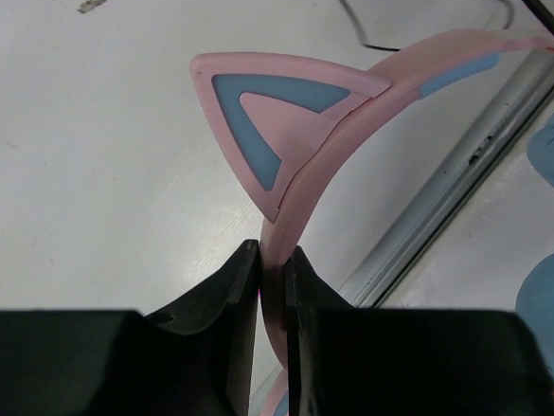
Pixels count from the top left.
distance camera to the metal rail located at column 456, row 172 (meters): 0.367
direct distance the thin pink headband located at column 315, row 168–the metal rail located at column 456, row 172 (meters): 0.312
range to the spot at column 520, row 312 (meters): 0.177
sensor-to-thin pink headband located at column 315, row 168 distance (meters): 0.107
